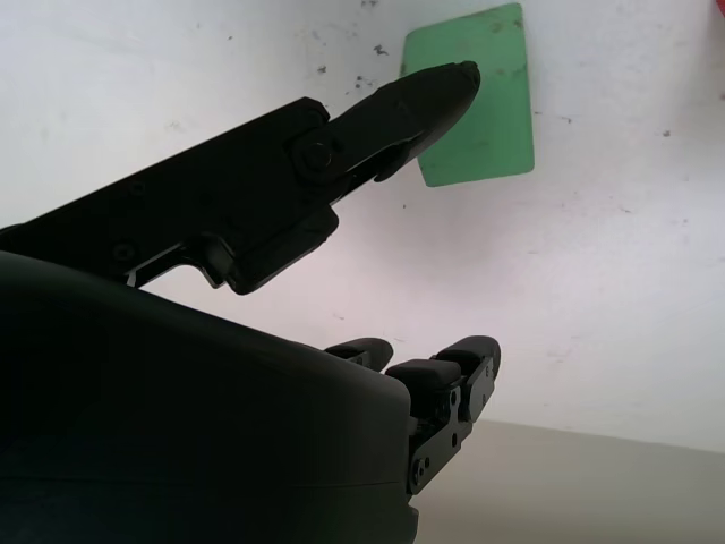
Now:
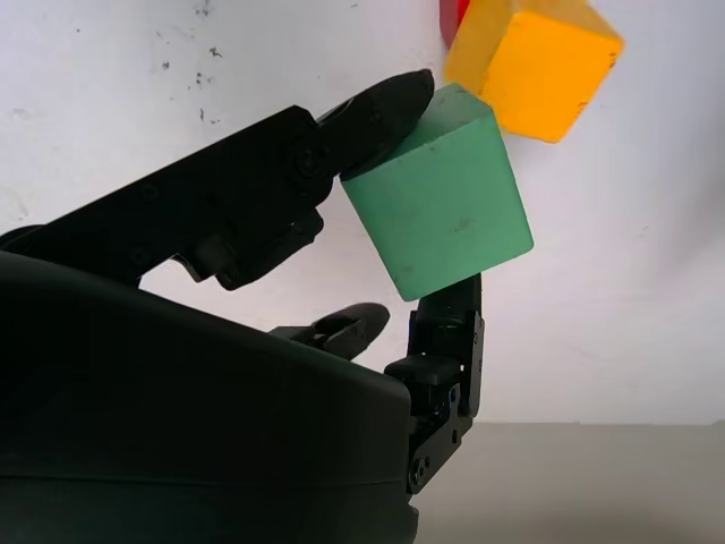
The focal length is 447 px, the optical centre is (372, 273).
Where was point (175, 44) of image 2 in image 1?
[333, 45]
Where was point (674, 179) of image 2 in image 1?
out of view
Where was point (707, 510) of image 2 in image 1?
out of view
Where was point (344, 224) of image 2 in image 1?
[514, 240]
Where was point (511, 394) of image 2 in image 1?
[687, 422]
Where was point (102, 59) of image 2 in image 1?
[254, 68]
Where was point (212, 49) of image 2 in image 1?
[377, 47]
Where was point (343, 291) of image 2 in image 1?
[500, 306]
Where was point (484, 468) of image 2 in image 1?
[635, 488]
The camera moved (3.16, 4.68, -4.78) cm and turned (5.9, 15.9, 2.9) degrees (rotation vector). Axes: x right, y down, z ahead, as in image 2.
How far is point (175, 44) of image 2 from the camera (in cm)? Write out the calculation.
Match in image 1: (333, 45)
Lens distortion: small
With the camera's turn undone = (333, 45) rotated by (-5.9, -15.9, -2.9) degrees = (195, 93)
Shift in y = 93 - 44 = 49 px
Pixels from centre = 93 - 273 = -180 px
Depth = (focal length * move down - pixels from centre * move ahead) / shift = (447 * 4.68 - (-180) * (-4.78)) / 49 = (2091.96 - 860.4) / 49 = 1231.56 / 49 = 25.1 cm
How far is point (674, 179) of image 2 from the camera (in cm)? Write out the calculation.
Match in image 1: out of view, so can't triangulate
Estimated depth ~ 35.2 cm
